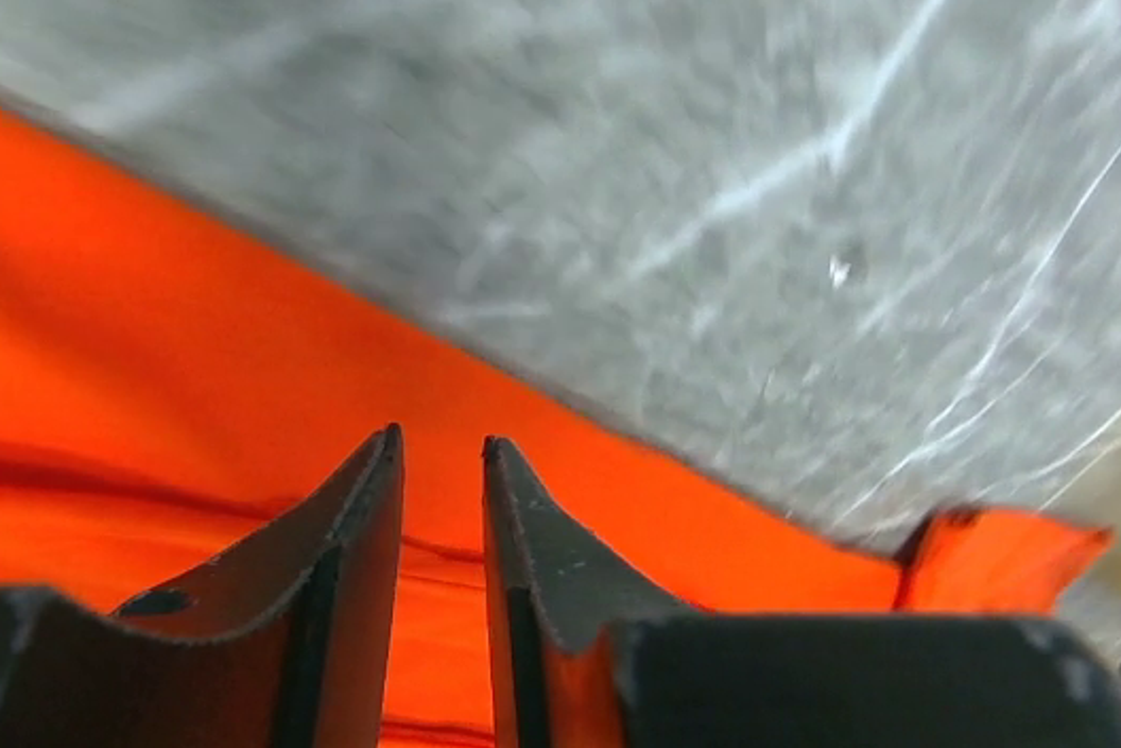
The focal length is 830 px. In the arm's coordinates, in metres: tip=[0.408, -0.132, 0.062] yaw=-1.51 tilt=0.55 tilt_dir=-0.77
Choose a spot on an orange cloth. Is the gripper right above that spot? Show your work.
Orange cloth: pixel (69, 381)
Going straight down, the gripper lands at: (364, 337)
Gap right in the image: about -0.060 m
Gap up in the image: about 0.002 m
Image right, in the arm's axes = (cos(yaw), sin(yaw)) = (cos(-1.51), sin(-1.51)) = (0.061, -0.998)
Image up, in the arm's axes = (-sin(yaw), cos(yaw)) = (0.998, 0.061)
Move = gap right * image right + gap up * image up = -0.060 * (0.061, -0.998) + 0.002 * (0.998, 0.061) = (-0.002, 0.060) m
Target = tip + move = (0.408, -0.132) + (-0.002, 0.060) = (0.406, -0.072) m
Distance to move = sqrt((-0.002)^2 + 0.060^2) = 0.060 m
Lined up (within 0.02 m)? 0.060 >= 0.02, so no
